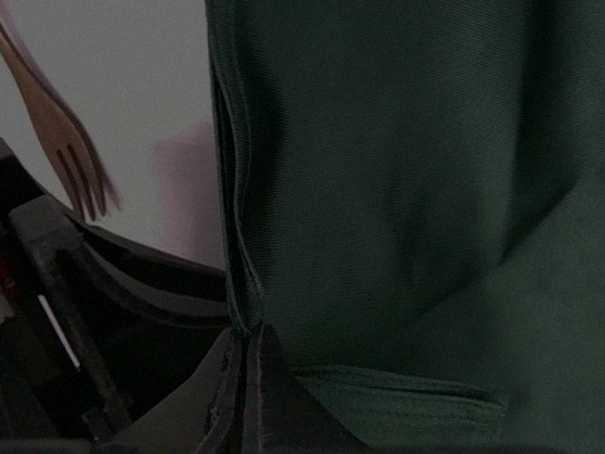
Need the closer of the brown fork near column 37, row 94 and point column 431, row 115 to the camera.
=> point column 431, row 115
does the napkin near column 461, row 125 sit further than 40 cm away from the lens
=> no
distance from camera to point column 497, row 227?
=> 20.1 cm
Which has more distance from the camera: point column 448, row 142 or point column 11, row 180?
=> point column 448, row 142
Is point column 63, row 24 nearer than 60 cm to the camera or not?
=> yes
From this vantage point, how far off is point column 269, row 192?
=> 19.4 cm
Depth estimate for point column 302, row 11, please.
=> 17.8 cm
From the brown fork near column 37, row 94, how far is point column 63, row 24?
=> 3.3 cm
